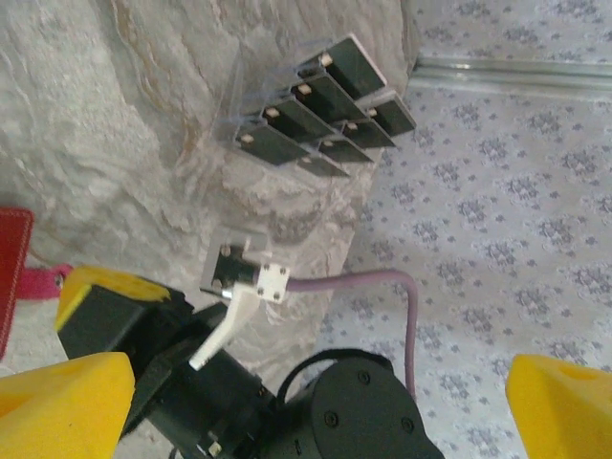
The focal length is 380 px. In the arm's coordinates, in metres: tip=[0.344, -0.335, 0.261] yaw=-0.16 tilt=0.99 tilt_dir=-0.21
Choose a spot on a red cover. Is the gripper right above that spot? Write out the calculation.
Red cover: pixel (15, 220)
Where the gripper would land: left of the picture
Gap right in the picture ≈ 0.013 m
Gap up in the picture ≈ -0.025 m
Picture right, in the arm's axes = (cos(yaw), sin(yaw)) = (cos(-0.16), sin(-0.16)) = (0.987, -0.159)
Picture up, in the arm's axes = (-sin(yaw), cos(yaw)) = (0.159, 0.987)
Move = gap right · picture right + gap up · picture up = 0.013 · (0.987, -0.159) + (-0.025) · (0.159, 0.987) = (0.009, -0.027) m
Target = tip + move = (0.344, -0.335) + (0.009, -0.027) = (0.353, -0.362) m
Distance to move = √(0.009² + (-0.027)²) = 0.028 m
Lined up (within 0.02 m)? 0.028 ≥ 0.02, so no
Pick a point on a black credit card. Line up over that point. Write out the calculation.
Black credit card: pixel (260, 141)
Where the gripper would land: left of the picture
Gap right in the picture ≈ 0.213 m
Gap up in the picture ≈ -0.018 m
Picture right, in the arm's axes = (cos(yaw), sin(yaw)) = (cos(-0.16), sin(-0.16)) = (0.987, -0.159)
Picture up, in the arm's axes = (-sin(yaw), cos(yaw)) = (0.159, 0.987)
Move = gap right · picture right + gap up · picture up = 0.213 · (0.987, -0.159) + (-0.018) · (0.159, 0.987) = (0.207, -0.052) m
Target = tip + move = (0.344, -0.335) + (0.207, -0.052) = (0.551, -0.387) m
Distance to move = √(0.207² + (-0.052)²) = 0.213 m
Lined up to begin with (within 0.02 m)? 0.213 ≥ 0.02, so no
